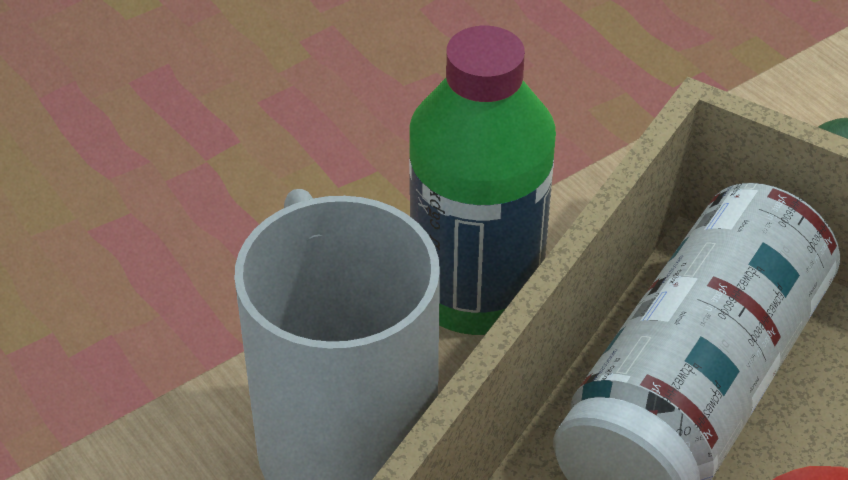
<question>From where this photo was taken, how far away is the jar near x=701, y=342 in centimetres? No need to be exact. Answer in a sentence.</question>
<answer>The jar near x=701, y=342 sits 60 centimetres from the camera.</answer>
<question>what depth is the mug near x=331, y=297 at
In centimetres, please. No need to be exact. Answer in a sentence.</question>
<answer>From the lens, the mug near x=331, y=297 is about 63 centimetres away.</answer>
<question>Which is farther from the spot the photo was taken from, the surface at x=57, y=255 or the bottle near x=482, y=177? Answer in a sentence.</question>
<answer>Between the surface at x=57, y=255 and the bottle near x=482, y=177, the one lying at greater depth is the surface at x=57, y=255.</answer>
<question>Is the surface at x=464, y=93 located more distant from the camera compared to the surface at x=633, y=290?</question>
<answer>no</answer>
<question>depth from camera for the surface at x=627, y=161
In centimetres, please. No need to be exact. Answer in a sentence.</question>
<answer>Measured from the camera, the surface at x=627, y=161 is 65 centimetres away.</answer>
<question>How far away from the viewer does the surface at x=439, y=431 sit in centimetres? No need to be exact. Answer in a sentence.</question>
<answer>Measured from the camera, the surface at x=439, y=431 is 56 centimetres away.</answer>
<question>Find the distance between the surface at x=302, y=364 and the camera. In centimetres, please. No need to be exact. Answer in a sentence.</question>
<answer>The range from the camera to the surface at x=302, y=364 is 55 centimetres.</answer>
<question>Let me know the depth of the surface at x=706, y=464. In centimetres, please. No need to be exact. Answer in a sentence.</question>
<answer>Looking through the camera, the surface at x=706, y=464 is about 59 centimetres away.</answer>
